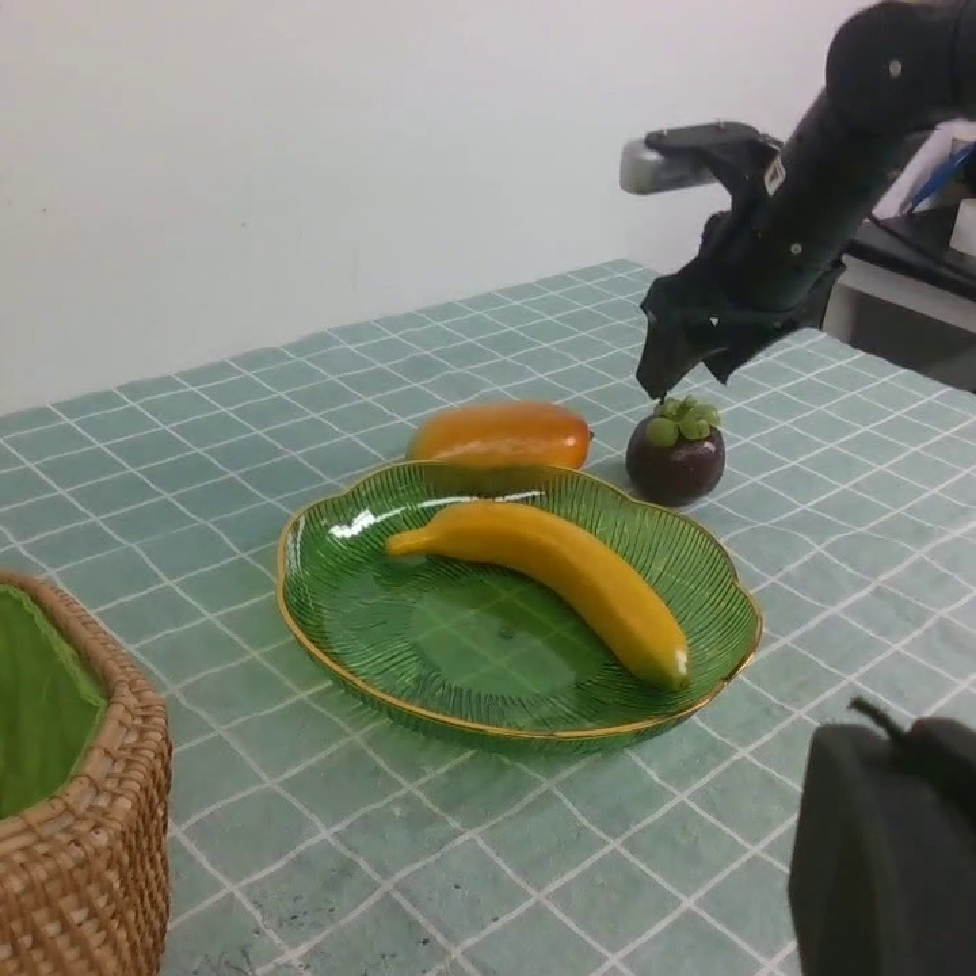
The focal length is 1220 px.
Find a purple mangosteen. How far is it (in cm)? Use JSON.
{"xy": [678, 438], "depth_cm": 77.3}
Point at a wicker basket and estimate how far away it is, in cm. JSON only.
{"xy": [33, 899], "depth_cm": 35.0}
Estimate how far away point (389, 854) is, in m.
0.52
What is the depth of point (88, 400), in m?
0.85
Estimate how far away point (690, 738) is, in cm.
59.9
